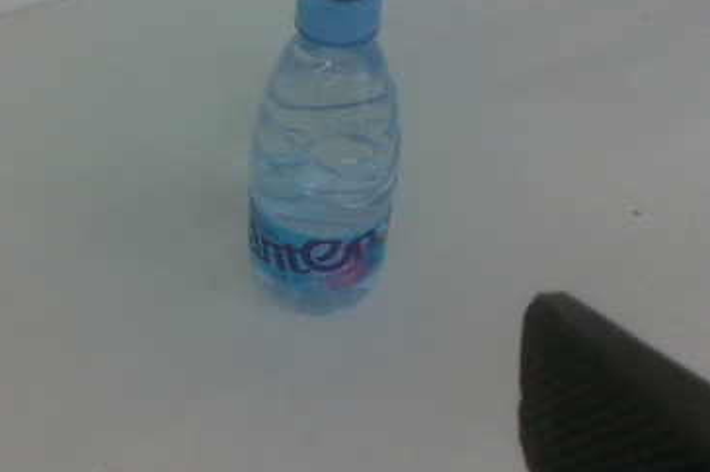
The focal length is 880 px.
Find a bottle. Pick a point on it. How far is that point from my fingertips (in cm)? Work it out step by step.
Where the fingertips would meet: at (261, 371), depth ~ 11.9 cm
Bottle: at (324, 151), depth ~ 35.4 cm
Ahead = object depth - fingertip depth = 35.4 - 11.9 = 23.5 cm
Right of the fingertips ~ 3.3 cm
Down from the fingertips ~ -2.7 cm
Straight-line distance = sqrt(ahead**2 + right**2 + down**2) = sqrt(23.5**2 + 3.3**2 + (-2.7)**2) = 23.9 cm
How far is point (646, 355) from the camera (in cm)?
9.7
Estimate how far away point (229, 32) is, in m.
0.609
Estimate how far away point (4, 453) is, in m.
0.379
